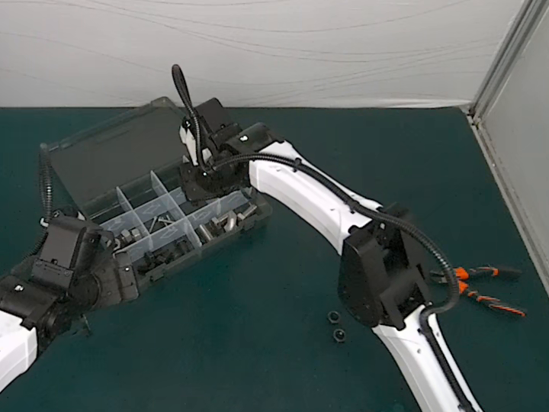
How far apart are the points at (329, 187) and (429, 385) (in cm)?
25.7
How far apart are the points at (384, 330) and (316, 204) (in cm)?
16.4
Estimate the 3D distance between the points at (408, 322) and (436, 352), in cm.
4.9
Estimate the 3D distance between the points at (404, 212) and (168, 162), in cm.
53.9
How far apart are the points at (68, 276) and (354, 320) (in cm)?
34.2
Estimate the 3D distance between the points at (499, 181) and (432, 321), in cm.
62.9
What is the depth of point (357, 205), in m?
0.65
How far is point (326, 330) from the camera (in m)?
0.92
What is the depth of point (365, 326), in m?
0.66
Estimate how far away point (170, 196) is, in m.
1.03
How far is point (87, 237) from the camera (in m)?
0.66
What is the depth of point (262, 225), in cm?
104.3
